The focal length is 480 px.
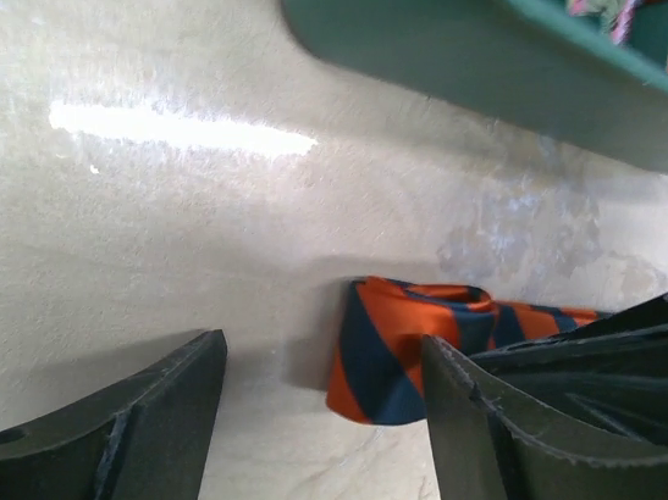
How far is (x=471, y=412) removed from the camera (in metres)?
0.09

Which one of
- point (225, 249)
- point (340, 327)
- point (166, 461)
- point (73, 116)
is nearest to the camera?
point (166, 461)

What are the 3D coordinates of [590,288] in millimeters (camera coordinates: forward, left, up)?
(271, -149, -22)

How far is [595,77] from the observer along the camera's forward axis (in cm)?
12.6

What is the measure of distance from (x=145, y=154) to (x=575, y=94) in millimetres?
131

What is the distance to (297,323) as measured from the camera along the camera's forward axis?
0.17m

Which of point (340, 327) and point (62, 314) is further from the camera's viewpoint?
point (340, 327)

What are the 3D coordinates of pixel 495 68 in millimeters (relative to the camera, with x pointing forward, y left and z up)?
(137, -46, 52)

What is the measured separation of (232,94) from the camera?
0.487 ft

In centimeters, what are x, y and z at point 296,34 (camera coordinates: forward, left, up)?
(15.8, 1.2, 7.0)

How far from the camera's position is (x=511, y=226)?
226 millimetres

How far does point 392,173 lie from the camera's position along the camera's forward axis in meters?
0.18

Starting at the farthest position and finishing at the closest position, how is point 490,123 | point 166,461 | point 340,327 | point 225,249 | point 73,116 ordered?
point 490,123
point 340,327
point 225,249
point 73,116
point 166,461

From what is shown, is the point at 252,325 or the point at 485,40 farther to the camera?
the point at 252,325

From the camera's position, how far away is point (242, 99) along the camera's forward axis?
150 millimetres

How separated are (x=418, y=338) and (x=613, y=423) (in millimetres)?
70

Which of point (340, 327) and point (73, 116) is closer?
point (73, 116)

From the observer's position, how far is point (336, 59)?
0.16m

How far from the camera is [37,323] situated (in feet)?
0.41

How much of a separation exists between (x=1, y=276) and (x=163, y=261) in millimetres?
39

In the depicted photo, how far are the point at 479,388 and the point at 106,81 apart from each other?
122 mm

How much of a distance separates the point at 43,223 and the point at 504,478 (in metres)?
0.12

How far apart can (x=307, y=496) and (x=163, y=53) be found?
16.0 centimetres
